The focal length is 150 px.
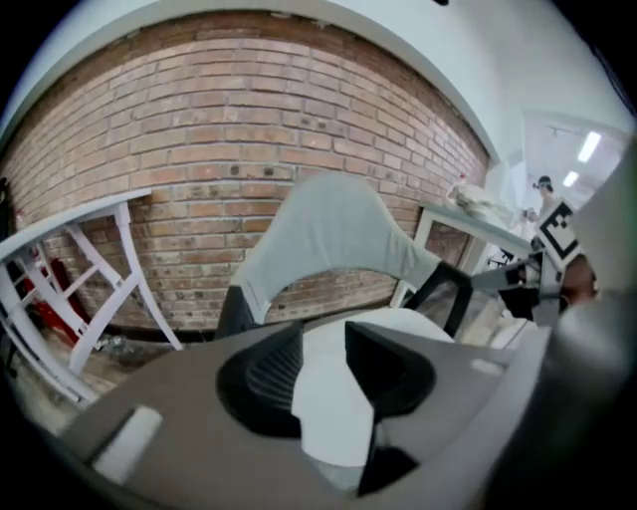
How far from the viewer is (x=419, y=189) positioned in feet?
2.309

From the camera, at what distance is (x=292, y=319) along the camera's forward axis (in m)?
0.773

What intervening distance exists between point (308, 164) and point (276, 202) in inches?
6.84

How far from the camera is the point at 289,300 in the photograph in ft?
2.324

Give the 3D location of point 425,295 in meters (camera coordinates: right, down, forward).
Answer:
(0.316, 0.129, 0.386)

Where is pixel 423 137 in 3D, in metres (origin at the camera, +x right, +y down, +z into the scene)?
(0.537, -0.593, 0.573)

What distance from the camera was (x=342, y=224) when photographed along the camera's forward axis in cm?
40.9

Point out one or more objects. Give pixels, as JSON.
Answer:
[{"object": "cushion", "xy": [332, 398]}]

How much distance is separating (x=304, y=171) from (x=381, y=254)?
38.2 cm

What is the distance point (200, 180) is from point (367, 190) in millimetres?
525

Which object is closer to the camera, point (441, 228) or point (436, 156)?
point (436, 156)

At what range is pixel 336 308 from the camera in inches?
34.04

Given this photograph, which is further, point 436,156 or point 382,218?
point 436,156

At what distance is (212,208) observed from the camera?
0.429 metres

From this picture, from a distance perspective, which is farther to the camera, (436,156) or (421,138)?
(436,156)

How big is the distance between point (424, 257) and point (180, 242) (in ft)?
2.626

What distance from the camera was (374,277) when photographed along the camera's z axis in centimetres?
86.6

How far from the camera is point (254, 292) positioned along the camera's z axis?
0.767 feet
